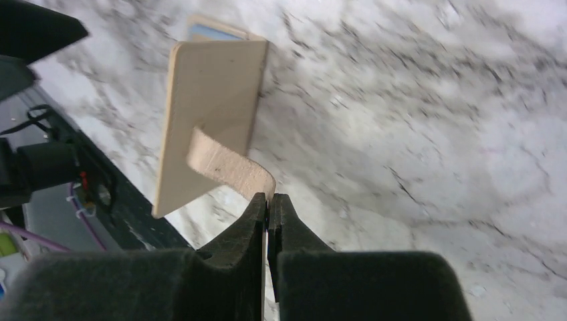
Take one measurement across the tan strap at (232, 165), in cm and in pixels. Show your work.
Physical size ~ 1.8 cm
Edge pixels: (222, 182), (239, 154)
Size in the image = sqrt((239 - 222)**2 + (182 - 154)**2) = 33 px
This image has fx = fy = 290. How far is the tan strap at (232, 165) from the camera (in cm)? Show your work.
Depth = focal length * physical size / size in the image = 290 * 1.8 / 33 = 15.8 cm
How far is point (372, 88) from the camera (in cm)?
16.1
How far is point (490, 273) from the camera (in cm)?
14.9
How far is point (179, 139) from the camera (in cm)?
15.8
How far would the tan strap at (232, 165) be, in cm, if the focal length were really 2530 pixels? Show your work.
Depth = focal length * physical size / size in the image = 2530 * 1.8 / 33 = 138.0 cm
